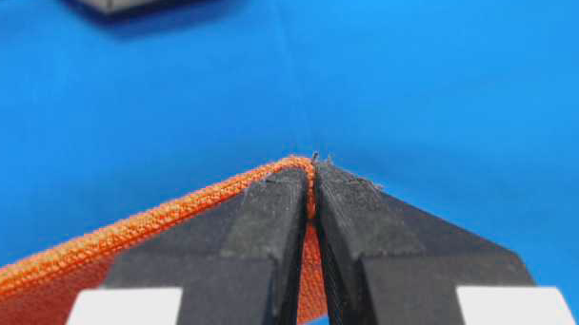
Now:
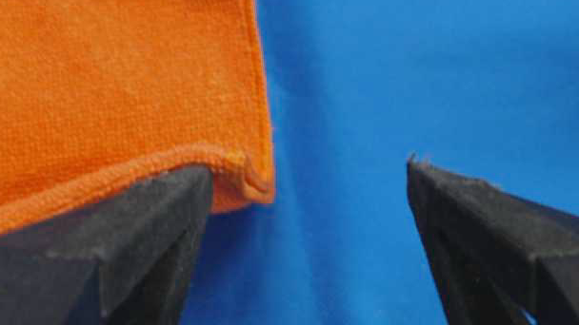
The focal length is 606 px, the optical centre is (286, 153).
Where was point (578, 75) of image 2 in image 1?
out of view
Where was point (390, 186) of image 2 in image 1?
out of view
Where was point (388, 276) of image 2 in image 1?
out of view
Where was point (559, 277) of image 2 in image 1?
on the gripper
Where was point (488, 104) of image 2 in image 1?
out of view
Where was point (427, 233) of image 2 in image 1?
on the gripper
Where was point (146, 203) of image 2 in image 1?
on the gripper
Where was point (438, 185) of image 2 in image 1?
on the gripper
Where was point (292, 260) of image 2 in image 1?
out of view
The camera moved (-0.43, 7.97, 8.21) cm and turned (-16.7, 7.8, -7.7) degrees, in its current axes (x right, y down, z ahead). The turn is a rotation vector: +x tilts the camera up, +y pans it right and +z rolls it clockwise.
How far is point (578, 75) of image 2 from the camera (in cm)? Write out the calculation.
Same point in image 1: out of view, so can't triangulate
Depth ≈ 23.1 cm
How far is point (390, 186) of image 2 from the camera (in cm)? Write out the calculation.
Same point in image 1: out of view, so can't triangulate
Depth ≈ 21.9 cm
